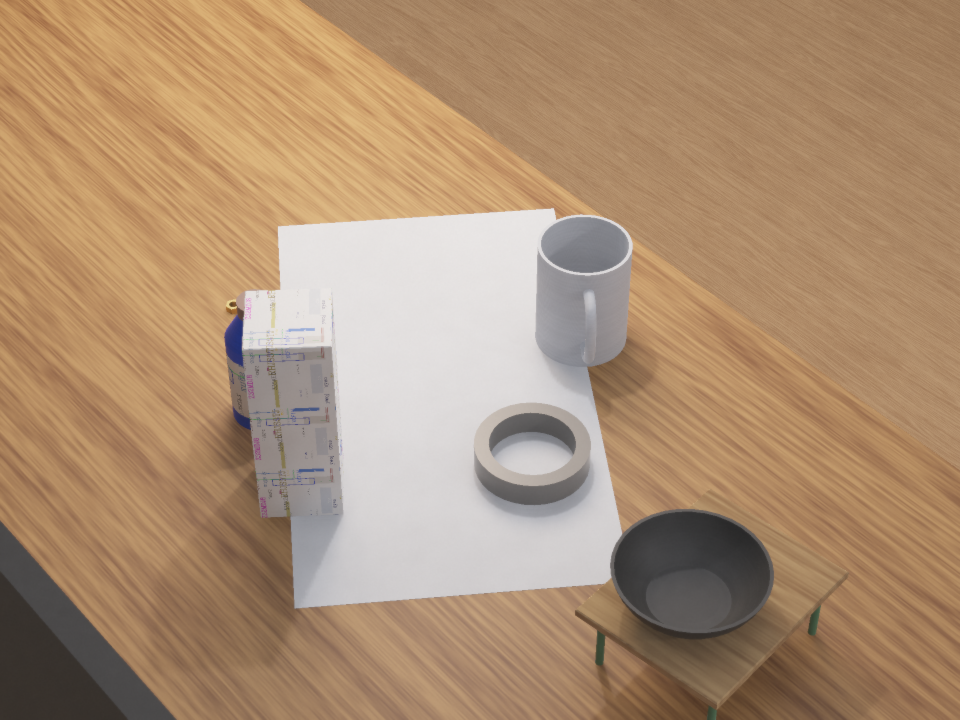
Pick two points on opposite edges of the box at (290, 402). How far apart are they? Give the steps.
Physical size ≈ 7.4 cm
Edge pixels: (248, 406), (339, 399)
Size in the image = √((339 - 248)² + (406 - 399)²) = 91 px
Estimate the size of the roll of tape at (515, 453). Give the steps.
Physical size ≈ 10.0 cm
Edge pixels: (474, 453), (590, 453)
Size in the image = 590 - 474 = 116 px
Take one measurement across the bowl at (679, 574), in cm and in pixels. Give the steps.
Physical size ≈ 12.3 cm
Edge pixels: (611, 574), (773, 574)
Size in the image = 773 - 611 = 162 px
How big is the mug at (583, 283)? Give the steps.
Physical size ≈ 13.9 cm
Edge pixels: (581, 366), (585, 215)
Size in the image = √((585 - 581)² + (366 - 215)²) = 151 px
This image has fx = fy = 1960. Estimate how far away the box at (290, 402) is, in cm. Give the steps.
Depth = focal length · physical size / size in the image = 1960 · 7.4 / 91 = 159.4 cm
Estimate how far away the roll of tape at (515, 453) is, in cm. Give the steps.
Depth = focal length · physical size / size in the image = 1960 · 10.0 / 116 = 169.0 cm
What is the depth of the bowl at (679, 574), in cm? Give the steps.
Depth = focal length · physical size / size in the image = 1960 · 12.3 / 162 = 148.8 cm
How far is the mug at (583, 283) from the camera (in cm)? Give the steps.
Depth = focal length · physical size / size in the image = 1960 · 13.9 / 151 = 180.4 cm
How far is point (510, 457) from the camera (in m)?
1.722
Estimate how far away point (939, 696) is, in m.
1.532
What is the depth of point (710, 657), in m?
1.472
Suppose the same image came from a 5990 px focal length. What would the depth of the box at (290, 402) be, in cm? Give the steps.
Depth = focal length · physical size / size in the image = 5990 · 7.4 / 91 = 487.1 cm
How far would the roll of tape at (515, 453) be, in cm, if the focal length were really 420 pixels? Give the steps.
Depth = focal length · physical size / size in the image = 420 · 10.0 / 116 = 36.2 cm
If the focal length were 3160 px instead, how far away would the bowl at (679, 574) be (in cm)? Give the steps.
Depth = focal length · physical size / size in the image = 3160 · 12.3 / 162 = 239.9 cm
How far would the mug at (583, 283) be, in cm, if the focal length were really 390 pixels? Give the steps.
Depth = focal length · physical size / size in the image = 390 · 13.9 / 151 = 35.9 cm
